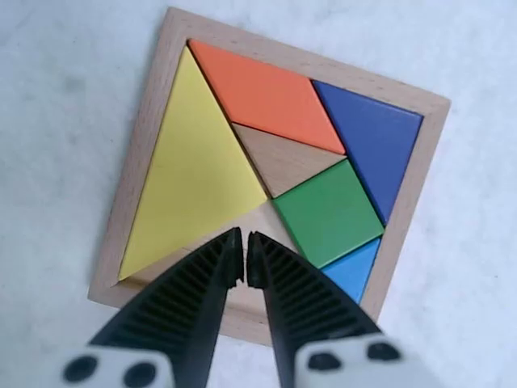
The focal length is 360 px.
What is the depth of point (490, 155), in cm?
16.3
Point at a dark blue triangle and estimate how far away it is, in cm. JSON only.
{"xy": [372, 145], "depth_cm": 15.5}
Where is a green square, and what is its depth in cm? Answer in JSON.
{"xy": [326, 212], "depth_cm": 15.4}
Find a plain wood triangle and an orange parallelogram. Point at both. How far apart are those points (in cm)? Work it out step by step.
Plain wood triangle: at (283, 165), depth ~ 15.3 cm
Orange parallelogram: at (266, 97), depth ~ 15.1 cm
Gap across the image ~ 2.9 cm
Depth gap = 15.3 - 15.1 = 0.2 cm
Straight-line distance = sqrt(gap across the image**2 + depth gap**2) = sqrt(2.9**2 + 0.2**2) = 2.9 cm
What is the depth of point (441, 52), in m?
0.16
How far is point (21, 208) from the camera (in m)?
0.16
